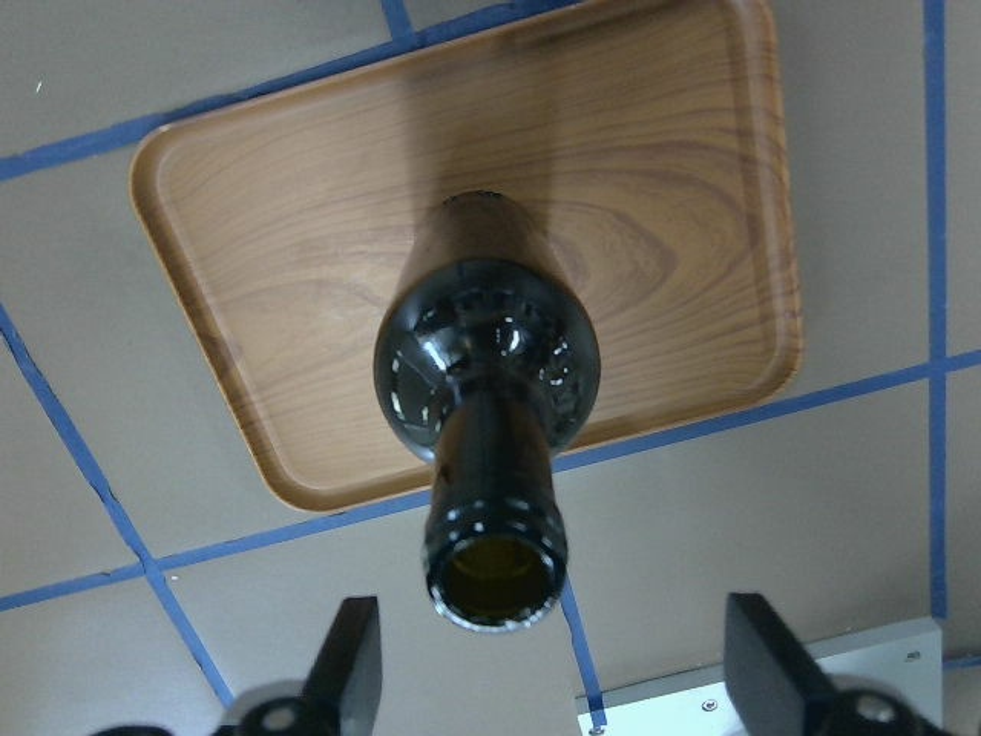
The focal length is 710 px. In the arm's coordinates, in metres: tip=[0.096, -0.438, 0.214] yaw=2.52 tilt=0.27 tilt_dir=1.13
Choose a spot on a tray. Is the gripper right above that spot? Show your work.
Tray: at (621, 115)
Going straight down, the gripper lands at: (496, 312)
Gap right in the picture ≈ 0.063 m
Gap up in the picture ≈ 0.098 m
Picture right, in the arm's axes = (cos(yaw), sin(yaw)) = (cos(2.52), sin(2.52)) = (-0.813, 0.582)
Picture up, in the arm's axes = (-sin(yaw), cos(yaw)) = (-0.582, -0.813)
Move = gap right * picture right + gap up * picture up = 0.063 * (-0.813, 0.582) + 0.098 * (-0.582, -0.813) = (-0.108, -0.043) m
Goal = tip + move = (0.096, -0.438) + (-0.108, -0.043) = (-0.012, -0.481) m
Distance to move = sqrt((-0.108)^2 + (-0.043)^2) = 0.116 m
Lined up (within 0.02 m)? 0.116 >= 0.02, so no
